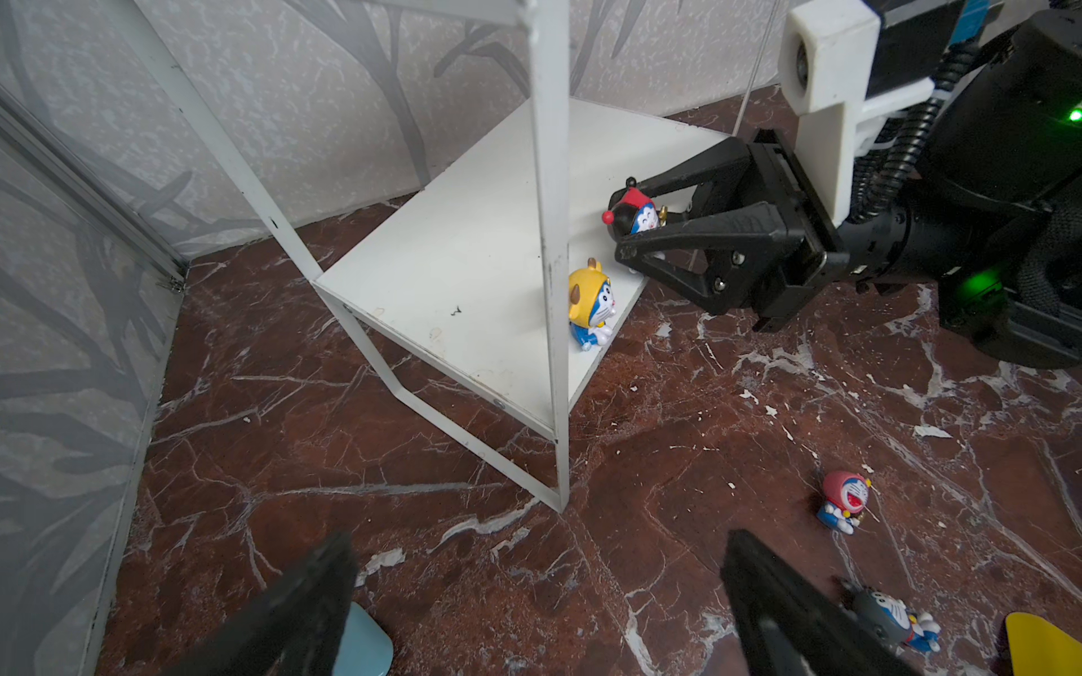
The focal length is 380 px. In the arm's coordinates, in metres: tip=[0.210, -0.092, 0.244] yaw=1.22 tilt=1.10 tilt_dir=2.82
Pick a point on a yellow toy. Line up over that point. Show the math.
Yellow toy: pixel (590, 305)
Where the gripper would land: (556, 608)
Offset right in the image: about 0.026 m
Offset up in the image: about 0.109 m
Image right, in the arm's axes = (cos(yaw), sin(yaw)) = (cos(1.22), sin(1.22)) = (0.344, 0.939)
Image up, in the arm's axes = (-sin(yaw), cos(yaw)) = (-0.939, 0.344)
Move = offset right * image right + offset up * image up = 0.026 * (0.344, 0.939) + 0.109 * (-0.939, 0.344) = (-0.093, 0.062) m
New position = tip + move = (0.210, -0.092) + (-0.093, 0.062) = (0.117, -0.030) m
Length of the move = sqrt((-0.093)^2 + 0.062^2) = 0.112 m
Already lined up (within 0.02 m)? 0.112 >= 0.02, so no
